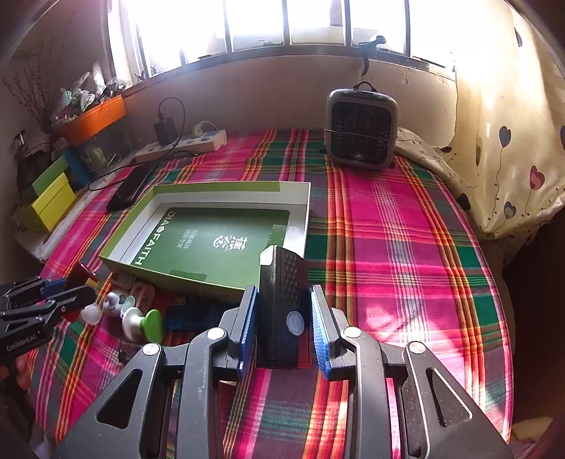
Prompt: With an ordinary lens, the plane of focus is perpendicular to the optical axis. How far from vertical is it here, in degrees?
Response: roughly 45°

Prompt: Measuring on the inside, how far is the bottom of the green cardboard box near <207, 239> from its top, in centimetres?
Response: roughly 3.2 cm

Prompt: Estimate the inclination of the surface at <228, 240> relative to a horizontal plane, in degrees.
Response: roughly 0°

